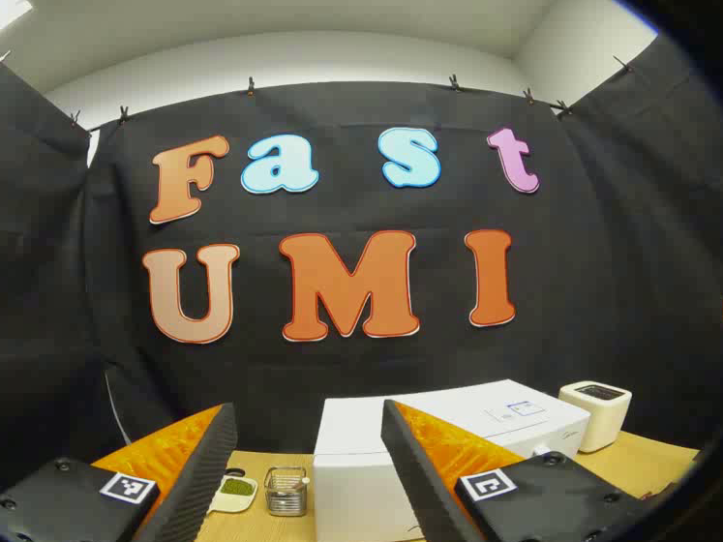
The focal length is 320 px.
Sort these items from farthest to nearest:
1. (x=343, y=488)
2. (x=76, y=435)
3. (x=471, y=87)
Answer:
(x=471, y=87)
(x=76, y=435)
(x=343, y=488)

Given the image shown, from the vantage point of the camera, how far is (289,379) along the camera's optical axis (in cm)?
75.9

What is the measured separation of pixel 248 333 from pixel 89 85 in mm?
1543

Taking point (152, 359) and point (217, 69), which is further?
point (217, 69)

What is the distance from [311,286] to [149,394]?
0.701 m

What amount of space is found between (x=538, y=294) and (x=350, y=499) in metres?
0.823

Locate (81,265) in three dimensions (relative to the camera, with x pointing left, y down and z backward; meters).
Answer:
(0.922, -0.024, -0.723)

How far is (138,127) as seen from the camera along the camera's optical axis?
860mm

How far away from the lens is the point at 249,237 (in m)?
0.797

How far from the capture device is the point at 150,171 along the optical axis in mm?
828

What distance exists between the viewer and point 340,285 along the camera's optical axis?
2.588 feet

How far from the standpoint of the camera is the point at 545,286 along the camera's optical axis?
33.95 inches

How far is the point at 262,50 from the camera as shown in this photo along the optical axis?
96.9 cm

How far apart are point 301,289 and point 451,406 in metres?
0.482

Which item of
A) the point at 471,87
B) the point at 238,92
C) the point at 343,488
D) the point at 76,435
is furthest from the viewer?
the point at 471,87

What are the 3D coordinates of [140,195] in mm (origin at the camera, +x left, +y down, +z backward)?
(718, -297, -809)

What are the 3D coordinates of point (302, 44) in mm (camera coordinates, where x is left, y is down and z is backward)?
(193, -1140, -1005)

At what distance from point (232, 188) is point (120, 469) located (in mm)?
906

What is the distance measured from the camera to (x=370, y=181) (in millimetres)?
862

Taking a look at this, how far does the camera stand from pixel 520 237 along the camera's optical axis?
0.882 m

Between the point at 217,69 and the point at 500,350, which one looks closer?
the point at 500,350

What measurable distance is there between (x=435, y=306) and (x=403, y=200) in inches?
13.40

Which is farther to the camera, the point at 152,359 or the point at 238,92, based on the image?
the point at 238,92
